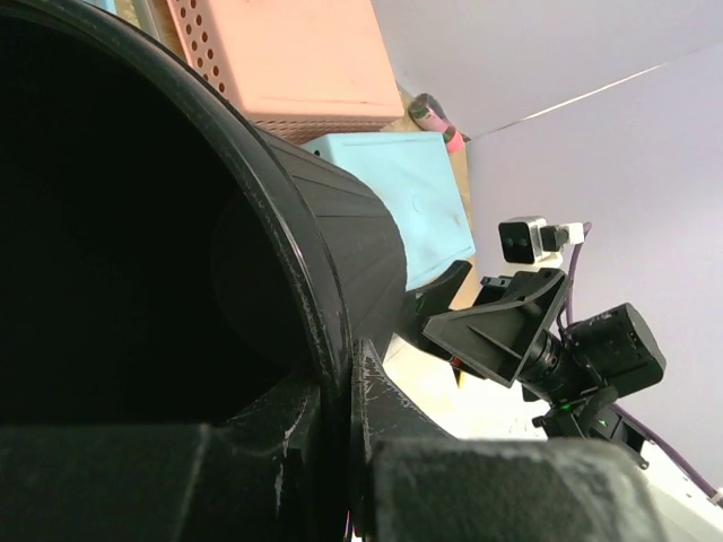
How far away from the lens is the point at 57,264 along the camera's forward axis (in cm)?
17.1

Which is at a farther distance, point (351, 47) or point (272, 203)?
point (351, 47)

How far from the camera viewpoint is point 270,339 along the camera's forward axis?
0.227 meters

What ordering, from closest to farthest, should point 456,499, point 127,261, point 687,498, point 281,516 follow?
point 456,499 < point 281,516 < point 127,261 < point 687,498

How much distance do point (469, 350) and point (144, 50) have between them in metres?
0.281

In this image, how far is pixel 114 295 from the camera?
0.622 ft

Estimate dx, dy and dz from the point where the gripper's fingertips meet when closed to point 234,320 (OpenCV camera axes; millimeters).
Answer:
(-61, -1, 82)

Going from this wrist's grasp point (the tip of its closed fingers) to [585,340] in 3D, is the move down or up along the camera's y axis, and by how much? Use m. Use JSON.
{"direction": "down", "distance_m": 0.034}

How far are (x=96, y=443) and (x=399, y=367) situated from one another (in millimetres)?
453

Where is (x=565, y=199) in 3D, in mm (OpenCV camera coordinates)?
(373, -143, 823)

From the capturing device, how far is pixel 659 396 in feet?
2.225

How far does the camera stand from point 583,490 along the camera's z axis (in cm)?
3.1

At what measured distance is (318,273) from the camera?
4.05 inches

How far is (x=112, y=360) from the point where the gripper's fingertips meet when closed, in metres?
0.106

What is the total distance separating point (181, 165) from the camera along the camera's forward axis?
0.185 m

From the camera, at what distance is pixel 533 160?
876mm

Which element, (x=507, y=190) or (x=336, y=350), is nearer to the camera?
(x=336, y=350)

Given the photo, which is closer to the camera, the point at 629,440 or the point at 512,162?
the point at 629,440

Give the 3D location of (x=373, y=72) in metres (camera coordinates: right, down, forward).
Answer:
(0.008, -0.245, 0.531)

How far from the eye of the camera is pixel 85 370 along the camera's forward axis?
175mm

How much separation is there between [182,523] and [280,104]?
415 mm

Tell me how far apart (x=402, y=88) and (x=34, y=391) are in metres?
0.738

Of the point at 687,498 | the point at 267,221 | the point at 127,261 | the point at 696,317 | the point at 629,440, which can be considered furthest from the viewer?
the point at 696,317

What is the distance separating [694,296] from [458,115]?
524 mm

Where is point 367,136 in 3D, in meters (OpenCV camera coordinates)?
(0.001, -0.158, 0.500)

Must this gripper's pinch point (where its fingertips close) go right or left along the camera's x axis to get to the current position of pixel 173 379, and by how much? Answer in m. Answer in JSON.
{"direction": "left", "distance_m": 0.079}

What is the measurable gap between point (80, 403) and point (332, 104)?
0.376 m
